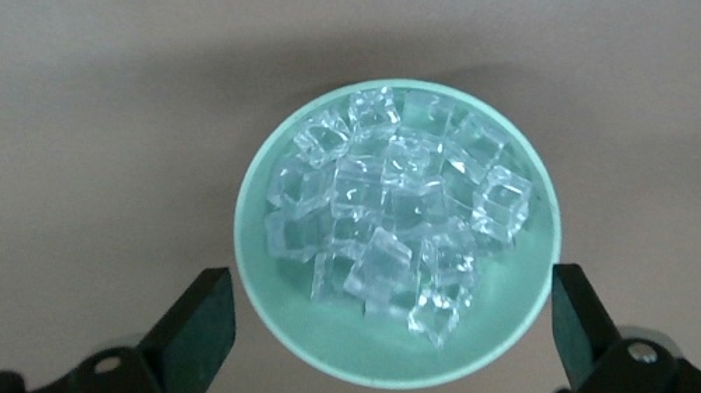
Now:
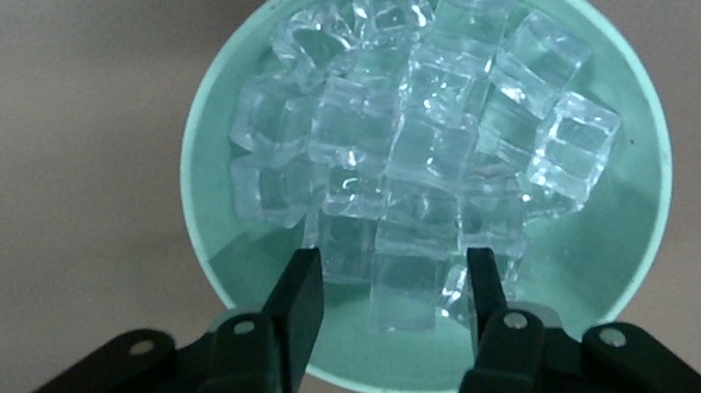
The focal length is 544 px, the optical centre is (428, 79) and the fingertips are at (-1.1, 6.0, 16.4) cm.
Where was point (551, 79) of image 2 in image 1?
[482, 157]
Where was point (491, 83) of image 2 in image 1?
[445, 159]
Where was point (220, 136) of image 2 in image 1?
[260, 197]
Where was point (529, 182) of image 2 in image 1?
[471, 229]
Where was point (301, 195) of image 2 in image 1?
[313, 238]
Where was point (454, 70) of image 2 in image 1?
[417, 151]
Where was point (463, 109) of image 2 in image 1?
[425, 178]
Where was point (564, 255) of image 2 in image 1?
[500, 282]
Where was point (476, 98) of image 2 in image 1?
[434, 170]
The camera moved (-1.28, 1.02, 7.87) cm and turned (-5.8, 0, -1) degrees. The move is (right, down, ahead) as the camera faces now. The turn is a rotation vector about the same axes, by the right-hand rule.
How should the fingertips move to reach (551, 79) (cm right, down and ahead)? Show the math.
Same point in image 1: (482, 157)
Lens distortion: small
Without the rotation = (482, 157) rotated by (5.8, 0, 1) degrees = (481, 102)
Disparity in x = 481 - 551 = -70 px
Pixels from centre = 481 - 428 = 53 px
Depth = (focal length · move right - pixels from centre · move ahead) / disparity = (544 · (-1.28) - 53 · 7.87) / (-70) = (-696.32 - 417.11) / (-70) = -1113.43 / (-70) = 15.9 cm
Right of the camera = (x - centre x) · depth / focal length = (551 - 428) · 15.9 / 544 = 3.6 cm
Down from the camera = (y - centre y) · depth / focal length = (79 - 79) · 15.9 / 544 = 0.0 cm
Offset = (right, down, depth) - fingertips = (3.6, 0.0, 15.9) - (-1.1, 6.0, 16.4) = (4.7, -6.0, -0.5) cm
If I closed now, would that point be between the fingertips? no
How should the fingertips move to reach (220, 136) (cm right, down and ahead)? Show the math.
Same point in image 1: (260, 197)
Lens distortion: small
Without the rotation = (260, 197) rotated by (5.8, 0, 1) degrees = (261, 138)
Disparity in x = 261 - 220 = 41 px
Pixels from centre = 261 - 428 = -167 px
Depth = (focal length · move right - pixels from centre · move ahead) / disparity = (544 · (-1.28) - (-167) · 7.87) / 41 = (-696.32 - (-1314.29)) / 41 = 617.97 / 41 = 15.1 cm
Right of the camera = (x - centre x) · depth / focal length = (220 - 428) · 15.1 / 544 = -5.8 cm
Down from the camera = (y - centre y) · depth / focal length = (136 - 79) · 15.1 / 544 = 1.6 cm
Offset = (right, down, depth) - fingertips = (-5.8, 1.6, 15.1) - (-1.1, 6.0, 16.4) = (-4.7, -4.4, -1.3) cm
If I closed now, would that point be between the fingertips? no
